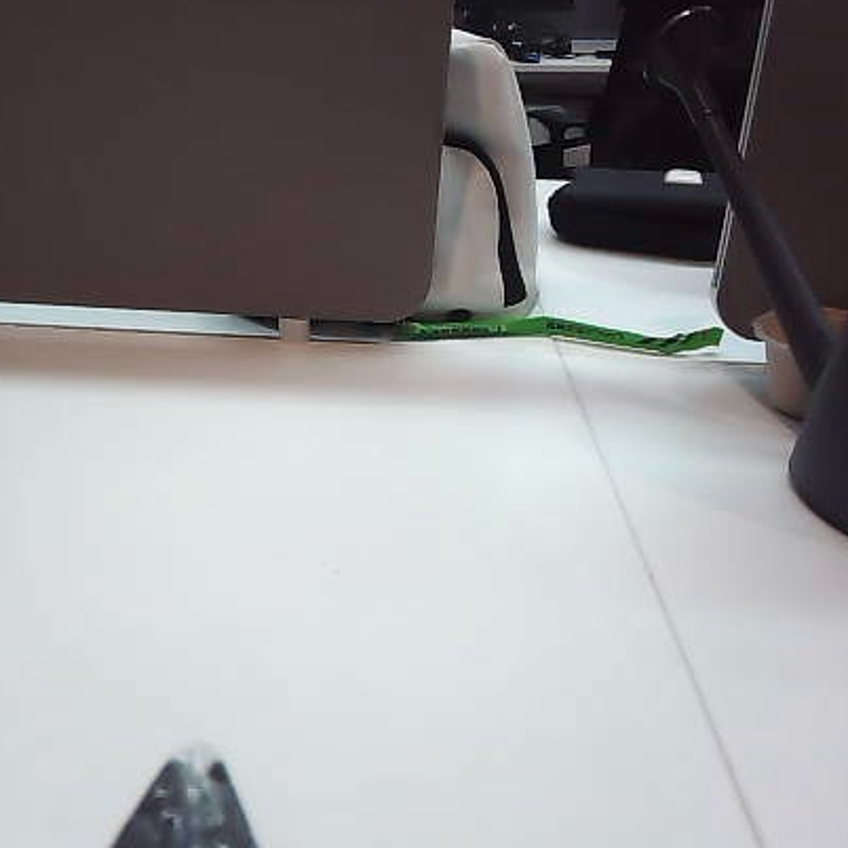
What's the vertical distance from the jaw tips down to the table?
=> Around 178 millimeters.
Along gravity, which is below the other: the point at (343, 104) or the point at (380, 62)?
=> The point at (343, 104).
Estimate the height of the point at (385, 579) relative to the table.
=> Around 0 millimeters.
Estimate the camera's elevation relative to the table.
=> Around 250 millimeters.
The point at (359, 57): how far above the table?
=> Around 206 millimeters.
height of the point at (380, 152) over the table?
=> Around 145 millimeters.
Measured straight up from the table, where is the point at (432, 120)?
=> Around 167 millimeters.
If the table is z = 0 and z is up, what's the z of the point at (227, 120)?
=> Around 163 millimeters.
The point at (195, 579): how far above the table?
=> Around 0 millimeters.
